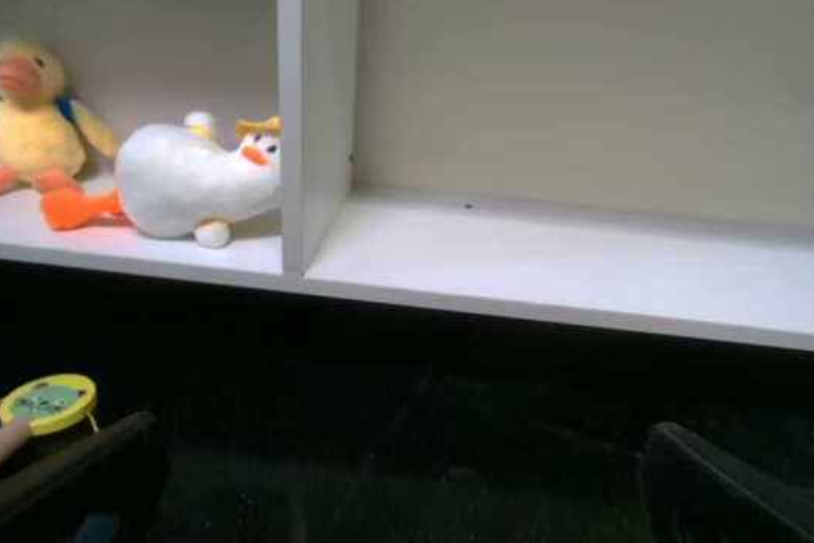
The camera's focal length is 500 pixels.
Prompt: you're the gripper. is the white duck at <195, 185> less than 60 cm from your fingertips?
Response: yes

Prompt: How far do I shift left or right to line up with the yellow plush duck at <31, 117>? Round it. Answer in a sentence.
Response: I'd say 31 cm to the left.

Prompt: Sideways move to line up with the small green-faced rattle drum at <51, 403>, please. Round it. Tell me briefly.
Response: From here, 22 cm to the left.

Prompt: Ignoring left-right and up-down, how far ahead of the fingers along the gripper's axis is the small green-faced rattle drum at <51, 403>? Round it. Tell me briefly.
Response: 12 cm more.

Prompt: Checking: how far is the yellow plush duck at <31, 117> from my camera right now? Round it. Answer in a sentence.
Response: It's 38 cm away.

